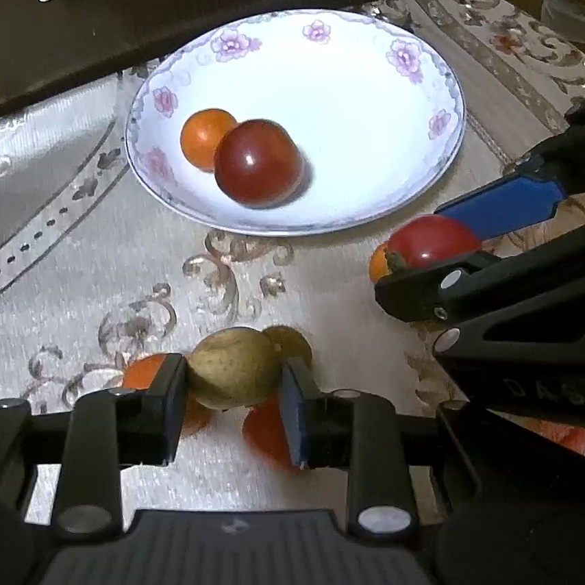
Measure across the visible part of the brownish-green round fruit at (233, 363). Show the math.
True size ≈ 2.2 cm
Edge pixels: (227, 330), (241, 407)
Size in pixels = √((241 - 227)² + (407 - 330)²) = 78 px
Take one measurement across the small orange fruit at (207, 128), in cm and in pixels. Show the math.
True size ≈ 3.1 cm
Edge pixels: (190, 162), (218, 109)
Size in pixels = √((218 - 190)² + (162 - 109)²) = 60 px
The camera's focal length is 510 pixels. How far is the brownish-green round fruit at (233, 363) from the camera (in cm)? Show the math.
Depth = focal length · true size / size in pixels = 510 · 2.2 / 78 = 14.4 cm
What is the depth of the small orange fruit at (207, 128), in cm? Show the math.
Depth = focal length · true size / size in pixels = 510 · 3.1 / 60 = 26.4 cm
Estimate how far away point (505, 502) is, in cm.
5.9
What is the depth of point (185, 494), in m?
0.178
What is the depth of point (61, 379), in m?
0.216
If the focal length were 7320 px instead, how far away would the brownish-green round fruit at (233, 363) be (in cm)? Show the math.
Depth = focal length · true size / size in pixels = 7320 · 2.2 / 78 = 206.5 cm
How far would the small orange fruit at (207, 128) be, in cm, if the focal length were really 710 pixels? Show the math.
Depth = focal length · true size / size in pixels = 710 · 3.1 / 60 = 36.7 cm
